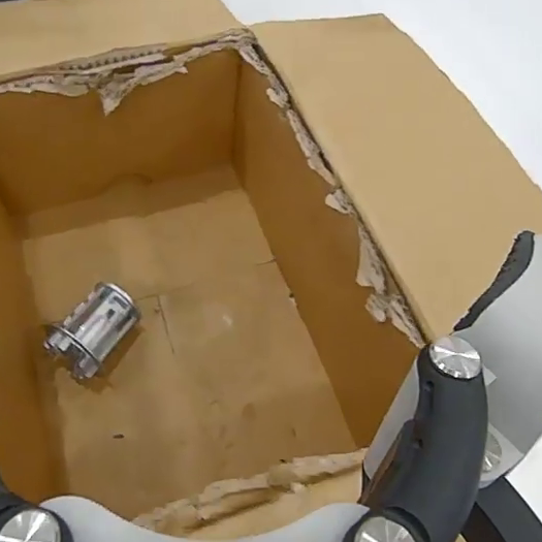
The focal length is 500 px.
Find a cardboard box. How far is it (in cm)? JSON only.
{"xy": [297, 199], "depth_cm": 35.9}
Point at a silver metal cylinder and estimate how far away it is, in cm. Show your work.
Pixel: (104, 317)
Edge pixels: (74, 310), (115, 347)
Size in the image = sqrt((115 - 74)^2 + (347 - 310)^2) = 55 px
Actual size ≈ 4.0 cm
Distance from the camera = focal length * actual size / size in the image = 500 * 4.0 / 55 = 36.4 cm
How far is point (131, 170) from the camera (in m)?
0.454
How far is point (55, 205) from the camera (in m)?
0.464
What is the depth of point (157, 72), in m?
0.368
